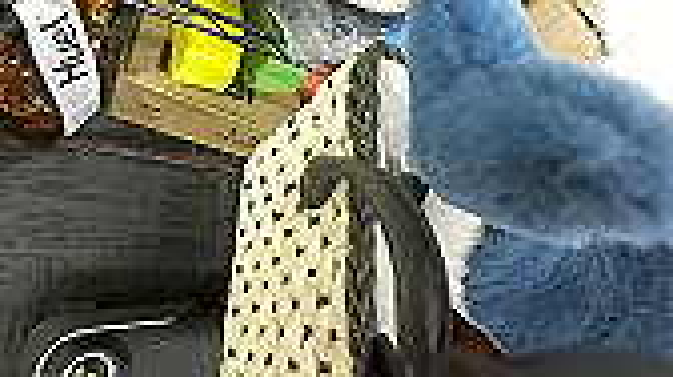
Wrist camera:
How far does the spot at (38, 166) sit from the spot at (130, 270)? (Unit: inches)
Just about 10.4 inches.
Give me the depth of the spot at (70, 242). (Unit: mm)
About 711 millimeters from the camera.
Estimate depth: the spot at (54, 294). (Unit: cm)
The spot at (54, 294) sits about 68.3 centimeters away.
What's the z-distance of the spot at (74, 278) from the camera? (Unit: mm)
Maybe 701 millimeters.
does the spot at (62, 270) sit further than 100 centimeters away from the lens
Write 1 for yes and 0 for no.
0
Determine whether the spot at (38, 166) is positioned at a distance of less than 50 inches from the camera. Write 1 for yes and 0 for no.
1
